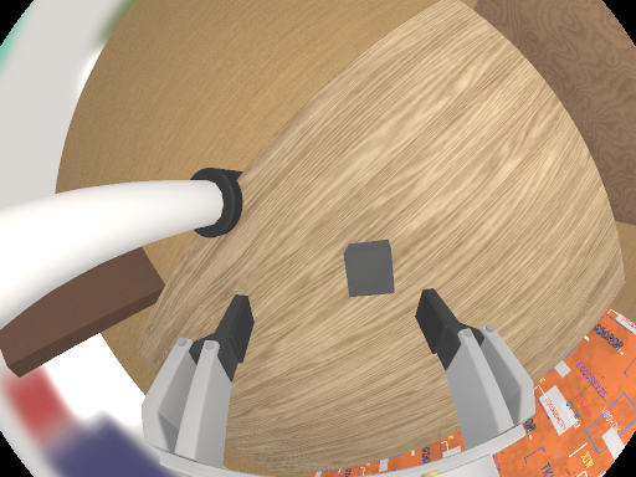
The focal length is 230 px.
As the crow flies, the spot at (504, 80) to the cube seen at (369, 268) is 28 cm.
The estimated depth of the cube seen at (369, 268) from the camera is 21 cm.
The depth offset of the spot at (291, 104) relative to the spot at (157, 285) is -43 cm.
